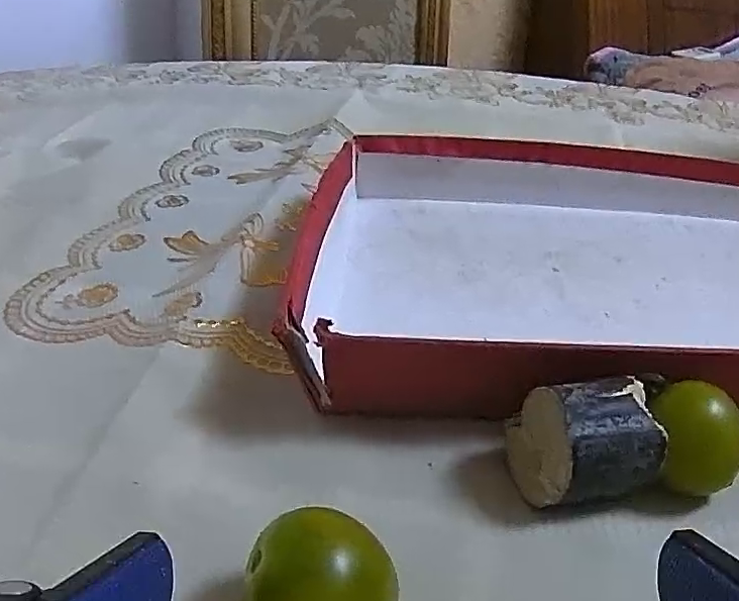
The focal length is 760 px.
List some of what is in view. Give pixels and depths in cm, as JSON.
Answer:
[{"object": "green tomato", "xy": [321, 581], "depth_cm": 14.9}, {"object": "empty red tray", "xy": [643, 267], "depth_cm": 34.0}]

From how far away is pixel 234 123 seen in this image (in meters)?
0.531

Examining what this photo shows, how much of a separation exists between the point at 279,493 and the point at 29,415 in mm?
95

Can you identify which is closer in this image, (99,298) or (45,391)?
(45,391)

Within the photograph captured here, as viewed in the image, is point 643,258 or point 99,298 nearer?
point 99,298

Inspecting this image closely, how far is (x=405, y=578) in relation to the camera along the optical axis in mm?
183

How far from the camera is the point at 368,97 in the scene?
0.589m

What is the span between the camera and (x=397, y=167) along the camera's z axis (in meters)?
0.391

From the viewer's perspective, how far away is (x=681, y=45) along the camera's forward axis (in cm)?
140.8

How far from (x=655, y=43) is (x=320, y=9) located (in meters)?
0.706

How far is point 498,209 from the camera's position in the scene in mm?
392

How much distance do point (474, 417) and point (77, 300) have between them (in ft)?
0.576

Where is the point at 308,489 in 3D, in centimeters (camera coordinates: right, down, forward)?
(-1.8, 5.4, 21.2)

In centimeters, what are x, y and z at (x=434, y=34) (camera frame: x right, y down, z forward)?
(10.0, -42.7, 116.1)

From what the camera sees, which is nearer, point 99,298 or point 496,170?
point 99,298

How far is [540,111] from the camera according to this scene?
591mm

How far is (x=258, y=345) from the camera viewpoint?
274 millimetres

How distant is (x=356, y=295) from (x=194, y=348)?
72 millimetres
